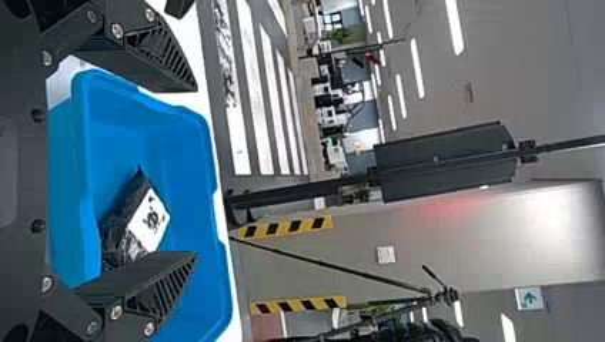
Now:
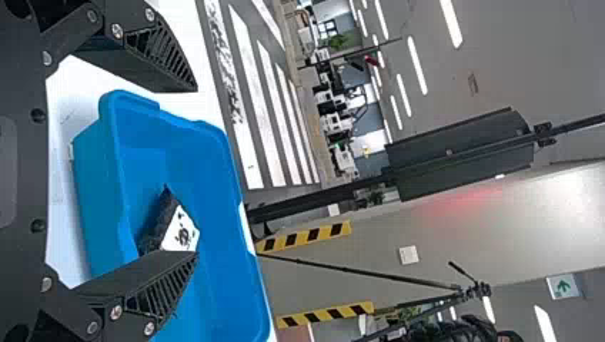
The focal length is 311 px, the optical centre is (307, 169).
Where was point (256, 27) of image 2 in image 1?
[259, 11]
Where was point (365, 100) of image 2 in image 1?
[363, 97]
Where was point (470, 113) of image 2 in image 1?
[462, 121]
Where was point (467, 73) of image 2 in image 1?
[464, 81]
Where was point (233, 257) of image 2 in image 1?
[203, 244]
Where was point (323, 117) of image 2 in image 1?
[318, 109]
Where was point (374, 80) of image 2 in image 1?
[374, 78]
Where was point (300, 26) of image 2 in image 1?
[305, 15]
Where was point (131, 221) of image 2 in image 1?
[95, 199]
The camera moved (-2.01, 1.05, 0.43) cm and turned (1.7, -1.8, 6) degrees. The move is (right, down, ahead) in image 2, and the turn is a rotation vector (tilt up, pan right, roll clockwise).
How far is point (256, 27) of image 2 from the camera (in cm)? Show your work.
Same point in image 1: (259, 11)
Lens distortion: small
With the camera's turn undone = (259, 11) rotated by (-1.7, 1.8, -6) degrees = (254, 28)
Disparity in x = 254 - 256 = -2 px, too small to triangulate
Depth ~ 466.8 cm
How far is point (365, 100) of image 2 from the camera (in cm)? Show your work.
Same point in image 1: (363, 97)
Lens distortion: small
With the camera's turn undone = (363, 97) rotated by (-1.7, 1.8, -6) degrees = (365, 100)
Disparity in x = 365 - 365 = 0 px, too small to triangulate
Depth ~ 772.2 cm
